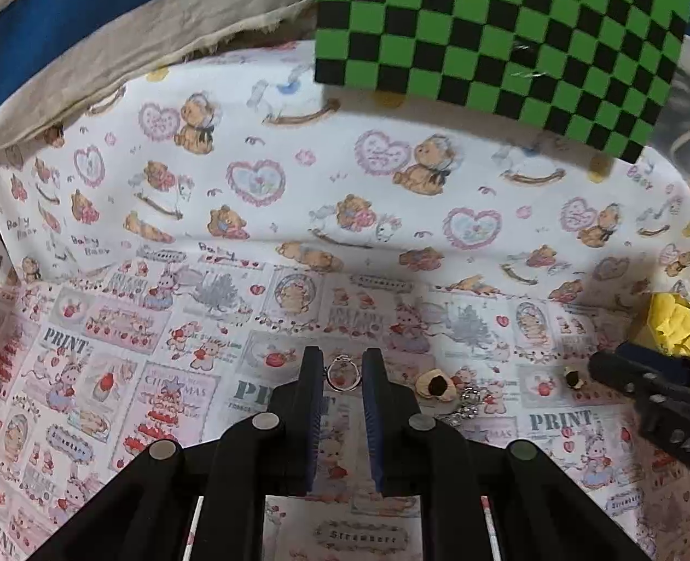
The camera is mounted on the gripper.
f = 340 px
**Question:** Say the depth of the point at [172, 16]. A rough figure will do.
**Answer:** ~123 millimeters

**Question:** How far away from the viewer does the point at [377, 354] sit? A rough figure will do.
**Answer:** ~119 millimeters

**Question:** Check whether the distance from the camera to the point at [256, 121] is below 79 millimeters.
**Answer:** no

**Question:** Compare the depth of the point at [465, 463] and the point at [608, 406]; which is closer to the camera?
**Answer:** the point at [465, 463]

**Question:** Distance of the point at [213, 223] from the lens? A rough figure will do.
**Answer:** ~214 millimeters

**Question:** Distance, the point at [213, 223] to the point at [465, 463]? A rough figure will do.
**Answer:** ~206 millimeters

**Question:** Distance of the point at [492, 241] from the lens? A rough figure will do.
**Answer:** ~199 millimeters

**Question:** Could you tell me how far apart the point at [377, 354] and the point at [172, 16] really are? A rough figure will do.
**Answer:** ~201 millimeters

